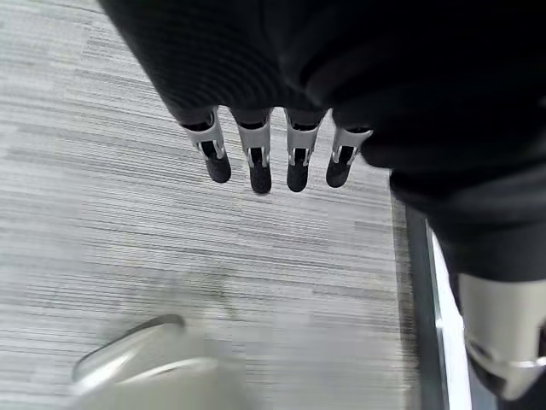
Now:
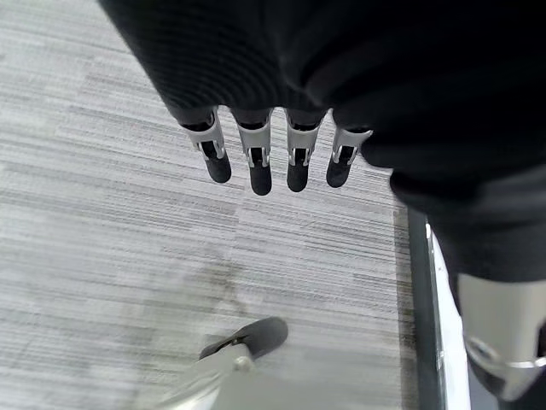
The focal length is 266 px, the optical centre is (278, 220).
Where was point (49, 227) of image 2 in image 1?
[68, 184]
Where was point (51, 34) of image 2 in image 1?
[48, 1]
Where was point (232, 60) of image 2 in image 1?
on the gripper
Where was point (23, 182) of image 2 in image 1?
[37, 142]
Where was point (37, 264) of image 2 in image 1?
[60, 217]
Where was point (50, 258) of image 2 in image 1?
[73, 212]
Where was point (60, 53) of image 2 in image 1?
[59, 19]
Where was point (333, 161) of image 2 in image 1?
on the gripper
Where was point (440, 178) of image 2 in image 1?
on the gripper
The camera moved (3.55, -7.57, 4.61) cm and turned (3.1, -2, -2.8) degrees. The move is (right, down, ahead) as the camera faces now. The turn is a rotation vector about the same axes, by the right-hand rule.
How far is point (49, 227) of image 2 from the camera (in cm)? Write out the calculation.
Match in image 1: (68, 184)
Lens distortion: small
Without the rotation = (68, 184) rotated by (-3.1, 2, 2.8) degrees = (86, 190)
Shift in x = 86 − 49 = 37 px
Pixels from centre = 86 − 278 = -192 px
Depth = (focal length × move right − pixels from centre × move ahead) / shift = (266 × 3.55 − (-192) × 4.61) / 37 = (944.3 − (-885.12)) / 37 = 1829.42 / 37 = 49.4 cm
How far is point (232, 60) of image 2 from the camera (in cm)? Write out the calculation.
Match in image 1: it moves with the camera, so can't triangulate
Depth by eye ≈ 6.7 cm
